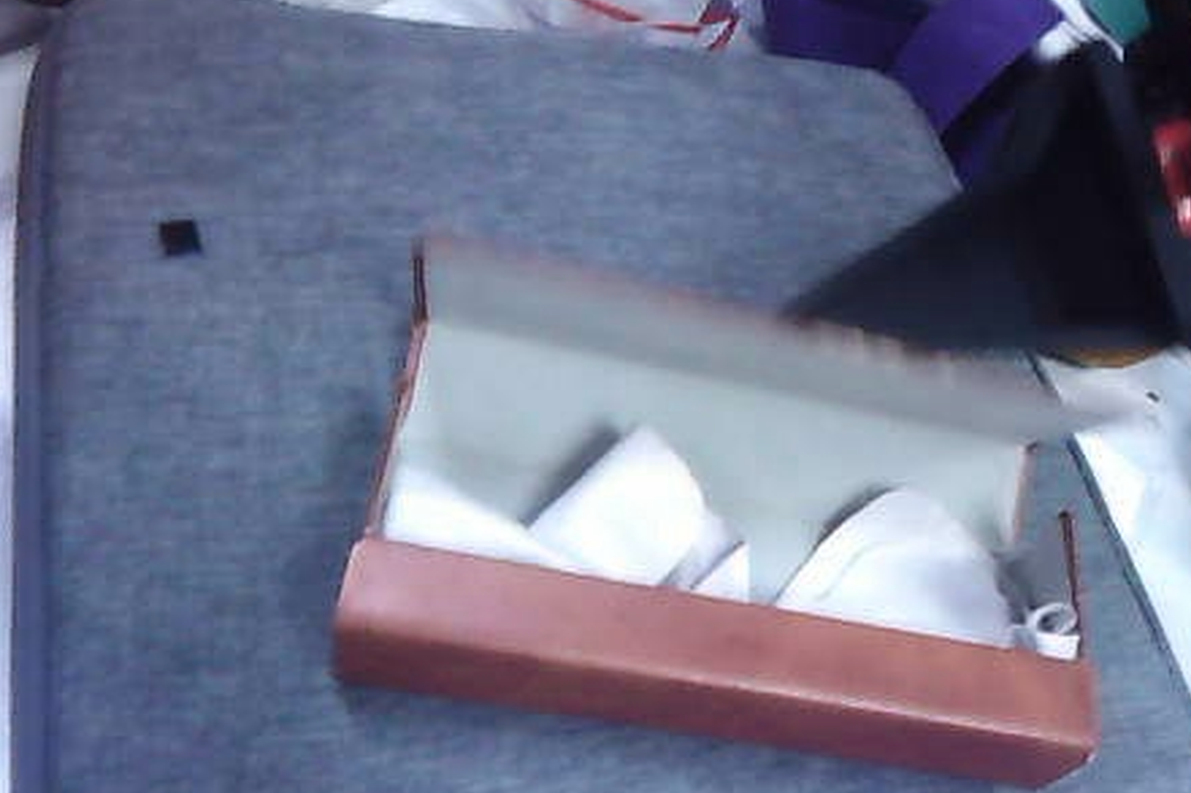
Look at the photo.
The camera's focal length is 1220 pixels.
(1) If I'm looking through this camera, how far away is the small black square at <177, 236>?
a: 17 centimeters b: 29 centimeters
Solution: b
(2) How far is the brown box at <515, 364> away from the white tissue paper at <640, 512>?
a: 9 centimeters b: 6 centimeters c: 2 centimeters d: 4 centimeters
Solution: b
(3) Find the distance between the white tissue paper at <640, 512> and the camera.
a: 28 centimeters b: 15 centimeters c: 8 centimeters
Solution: a
